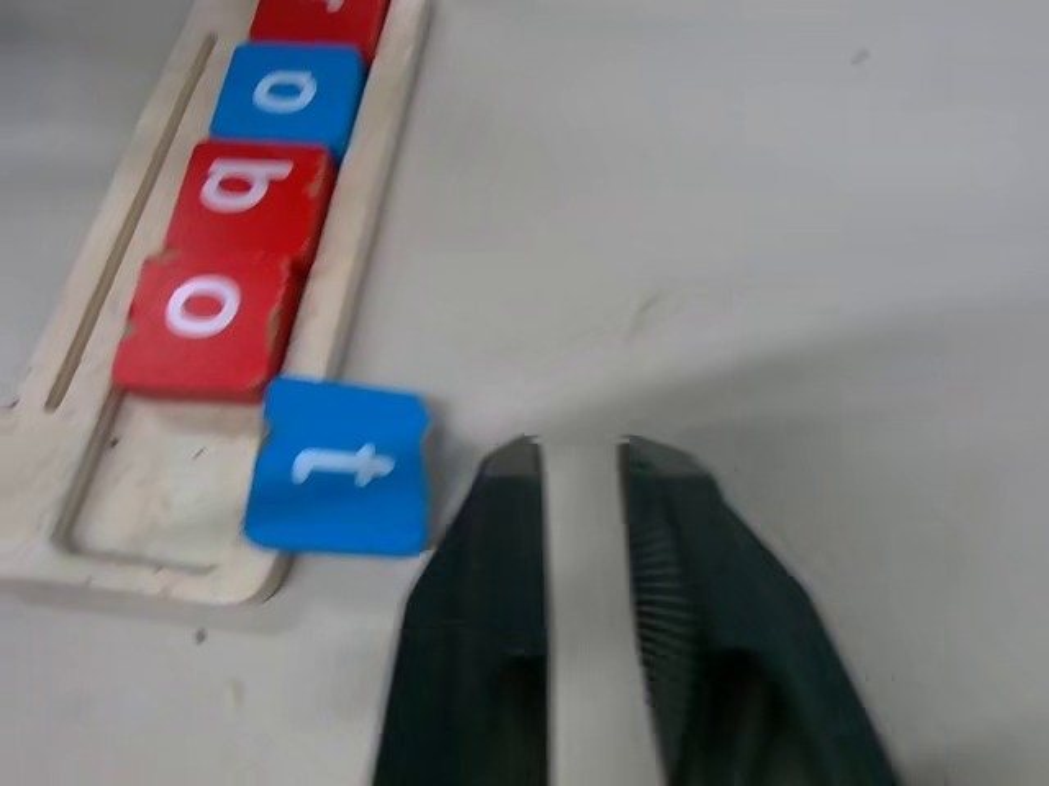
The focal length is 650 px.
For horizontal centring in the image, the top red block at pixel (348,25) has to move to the right.
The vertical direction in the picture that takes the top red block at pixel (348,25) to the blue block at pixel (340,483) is down.
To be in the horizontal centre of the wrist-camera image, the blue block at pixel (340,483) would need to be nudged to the right.
